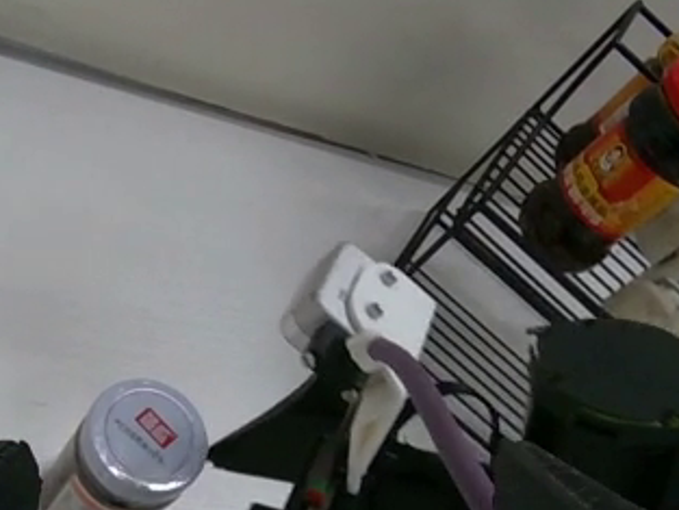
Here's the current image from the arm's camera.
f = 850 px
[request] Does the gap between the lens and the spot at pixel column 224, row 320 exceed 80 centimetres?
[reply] No.
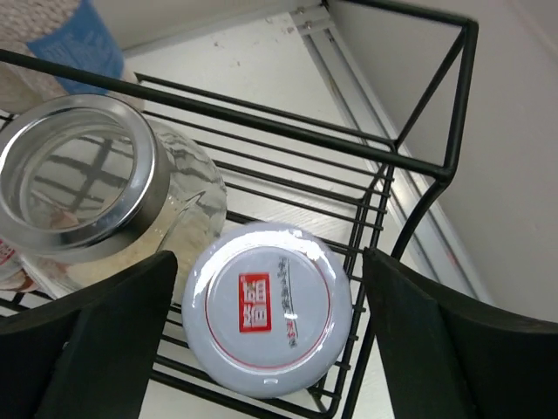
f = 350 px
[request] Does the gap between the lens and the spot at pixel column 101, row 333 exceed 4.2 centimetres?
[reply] Yes.
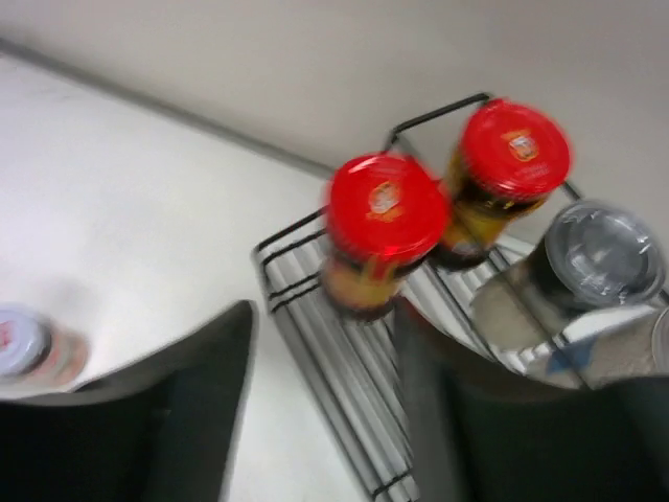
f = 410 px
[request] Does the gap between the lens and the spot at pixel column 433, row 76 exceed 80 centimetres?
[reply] No.
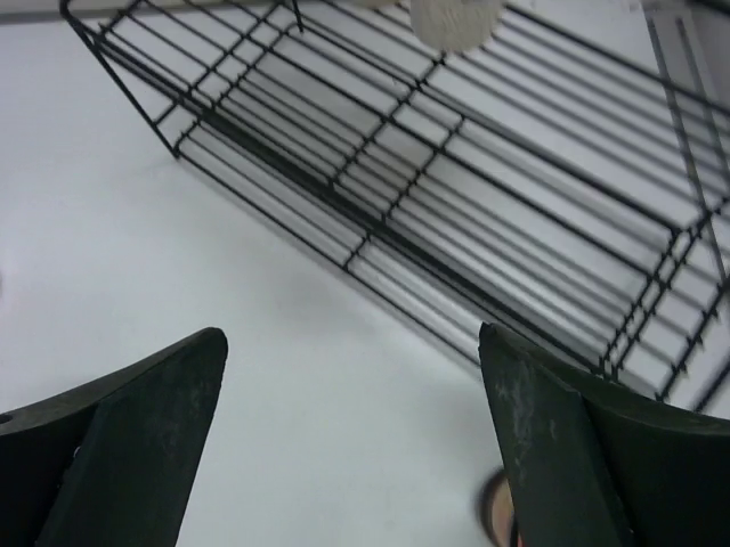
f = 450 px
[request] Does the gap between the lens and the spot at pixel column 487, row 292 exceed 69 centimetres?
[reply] No.
